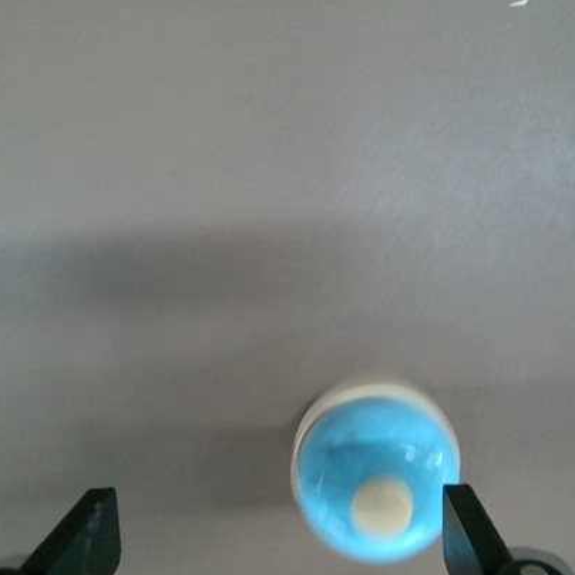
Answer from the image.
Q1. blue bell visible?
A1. yes

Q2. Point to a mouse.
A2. I can't spot any mouse.

